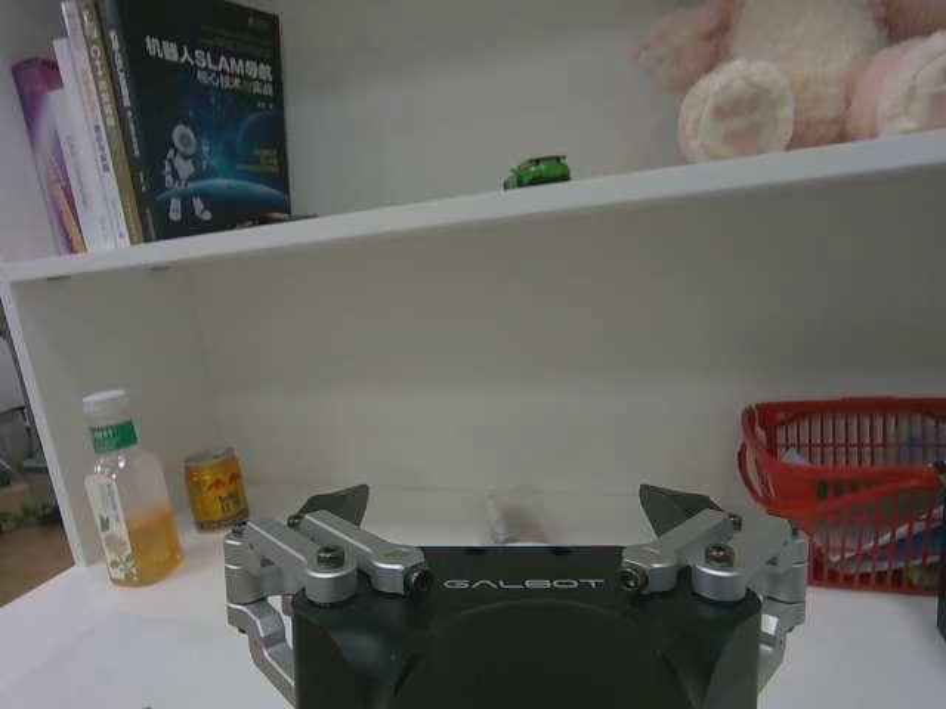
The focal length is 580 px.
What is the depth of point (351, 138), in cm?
69.4
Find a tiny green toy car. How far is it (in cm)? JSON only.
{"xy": [540, 170], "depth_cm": 42.1}
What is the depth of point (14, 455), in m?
3.309
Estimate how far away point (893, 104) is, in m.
0.357
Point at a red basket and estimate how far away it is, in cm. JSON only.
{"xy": [862, 525], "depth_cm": 44.3}
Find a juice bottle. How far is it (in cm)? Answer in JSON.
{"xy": [126, 488], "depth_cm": 58.4}
